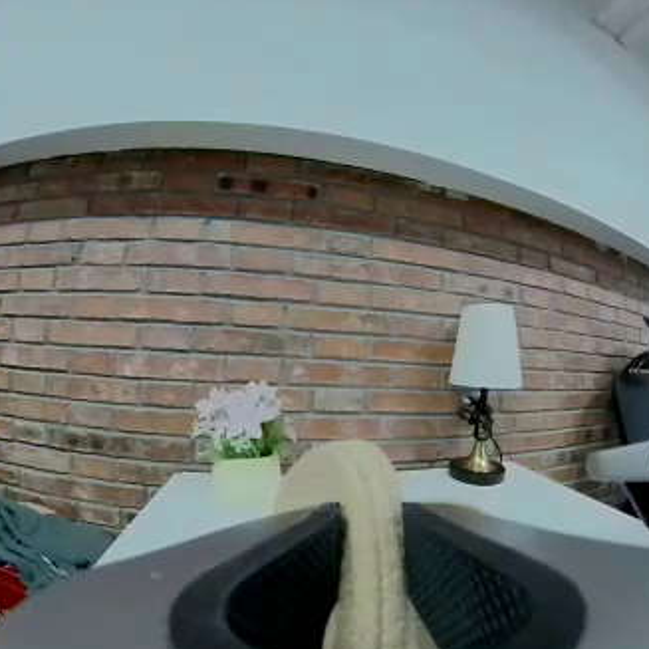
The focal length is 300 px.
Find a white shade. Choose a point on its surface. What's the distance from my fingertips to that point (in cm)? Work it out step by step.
Where the fingertips would meet: pixel (381, 495), depth: about 11.0 cm
White shade: pixel (487, 346), depth: about 58.9 cm
Ahead = object depth - fingertip depth = 58.9 - 11.0 = 47.9 cm
Right of the fingertips: about 25.2 cm
Down from the fingertips: about -7.7 cm
Distance = sqrt(ahead^2 + right^2 + down^2) = sqrt(47.9^2 + 25.2^2 + (-7.7)^2) = 54.7 cm
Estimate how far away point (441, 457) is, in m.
0.712
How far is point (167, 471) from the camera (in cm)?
56.3
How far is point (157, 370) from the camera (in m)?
0.560
